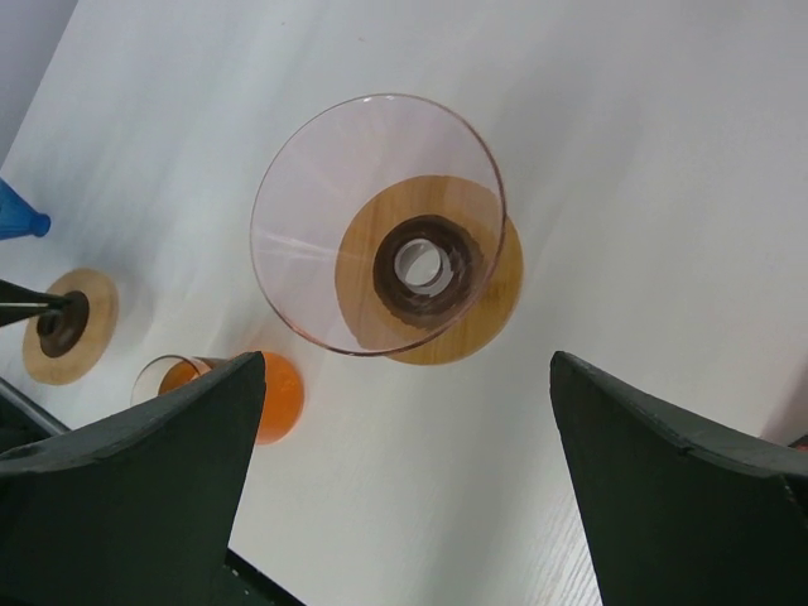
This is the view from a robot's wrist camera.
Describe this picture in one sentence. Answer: Two dark gripper fingers reach over a pale tabletop holding a clear round vessel on a tan disc, with orange and blue items off to the left.
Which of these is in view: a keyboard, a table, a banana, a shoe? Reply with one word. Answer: Table
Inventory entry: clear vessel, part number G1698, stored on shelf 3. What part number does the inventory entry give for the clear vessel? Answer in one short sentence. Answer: The part number is G1698.
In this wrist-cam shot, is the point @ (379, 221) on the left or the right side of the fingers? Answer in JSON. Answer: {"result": "left"}
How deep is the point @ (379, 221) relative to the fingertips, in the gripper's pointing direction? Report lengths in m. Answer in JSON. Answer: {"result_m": 0.163}
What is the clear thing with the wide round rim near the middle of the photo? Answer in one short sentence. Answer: It is a transparent, wide-mouthed vessel that looks like a cup or funnel.
